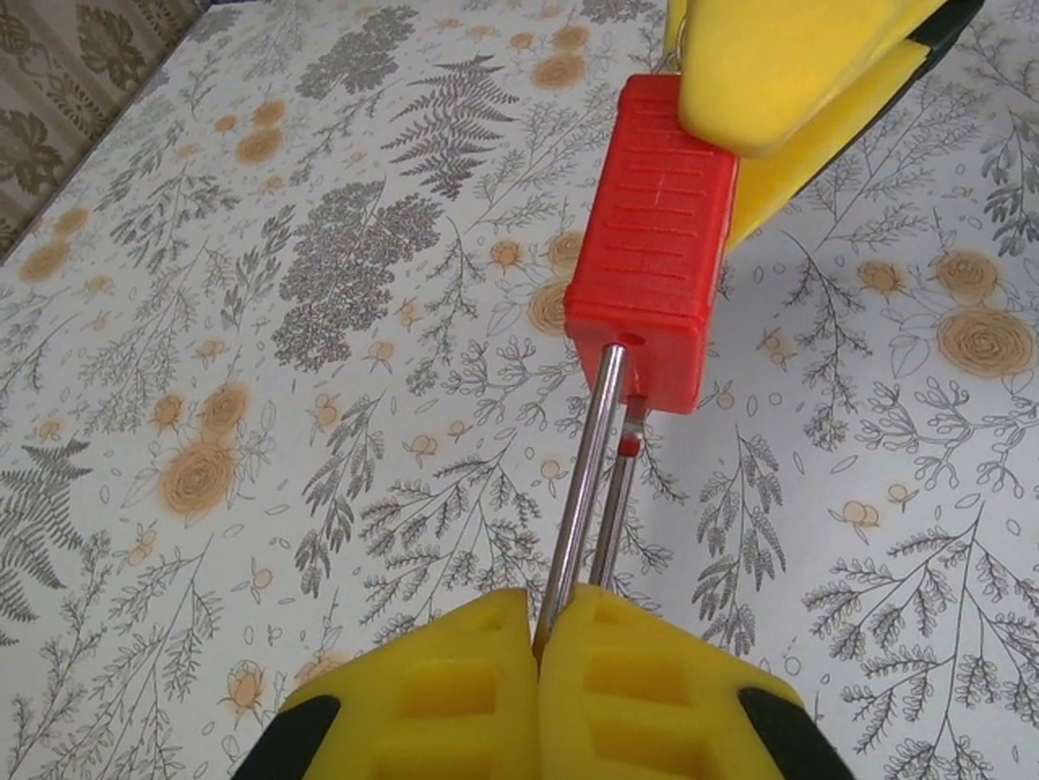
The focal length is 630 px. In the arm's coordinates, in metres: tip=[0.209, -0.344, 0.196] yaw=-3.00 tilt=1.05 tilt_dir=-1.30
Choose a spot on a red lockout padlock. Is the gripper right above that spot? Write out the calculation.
Red lockout padlock: pixel (640, 293)
Where the gripper would land: (636, 733)
Offset right in the image ≈ 0.020 m
Offset up in the image ≈ 0.037 m
Image right, in the arm's axes = (cos(yaw), sin(yaw)) = (cos(-3.00), sin(-3.00)) = (-0.990, -0.141)
Image up, in the arm's axes = (-sin(yaw), cos(yaw)) = (0.141, -0.990)
Move = offset right × image right + offset up × image up = 0.020 × (-0.990, -0.141) + 0.037 × (0.141, -0.990) = (-0.015, -0.039) m
Goal = tip + move = (0.209, -0.344) + (-0.015, -0.039) = (0.194, -0.383) m
Distance to move = √((-0.015)² + (-0.039)²) = 0.042 m
Lined up (within 0.02 m)? 0.042 ≥ 0.02, so no
